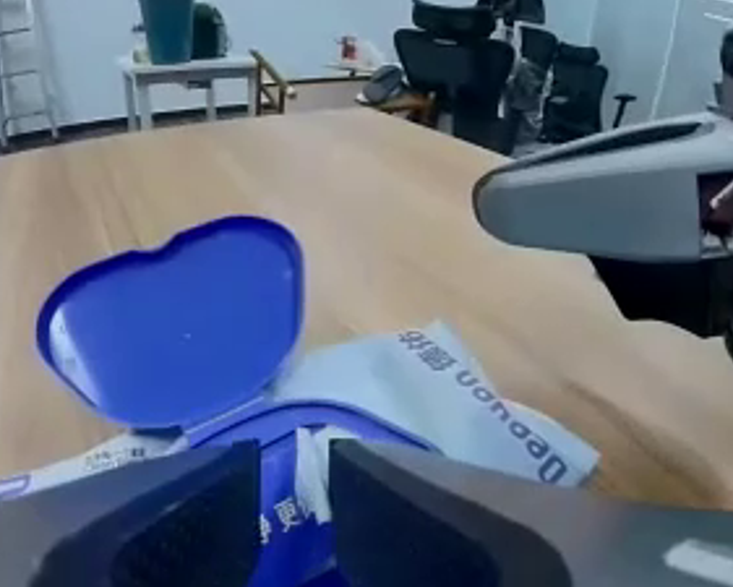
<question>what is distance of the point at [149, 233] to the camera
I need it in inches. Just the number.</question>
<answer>10.6</answer>
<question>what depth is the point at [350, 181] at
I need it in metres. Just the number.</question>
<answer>0.397</answer>
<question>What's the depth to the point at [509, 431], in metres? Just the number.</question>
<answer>0.147</answer>
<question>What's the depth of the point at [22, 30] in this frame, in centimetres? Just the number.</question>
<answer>196.0</answer>
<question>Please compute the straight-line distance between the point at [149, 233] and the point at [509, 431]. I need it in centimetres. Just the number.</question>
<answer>27.1</answer>
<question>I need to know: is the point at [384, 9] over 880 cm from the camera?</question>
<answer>no</answer>
